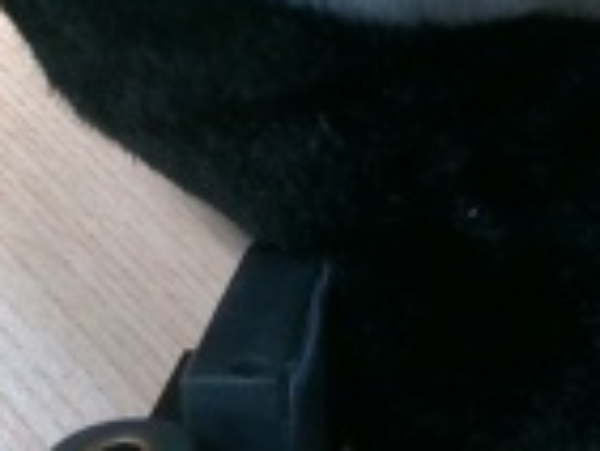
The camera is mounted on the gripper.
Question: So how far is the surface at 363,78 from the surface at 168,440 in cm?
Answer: It comes to 3.1 cm.

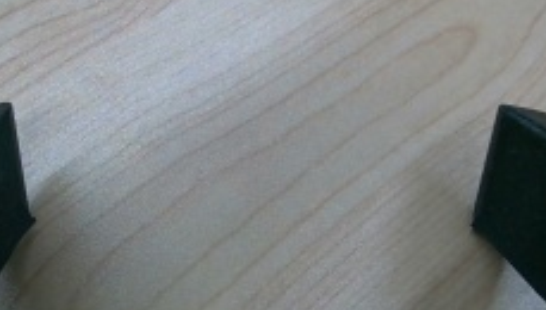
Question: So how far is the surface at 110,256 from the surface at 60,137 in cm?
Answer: It comes to 2.7 cm.

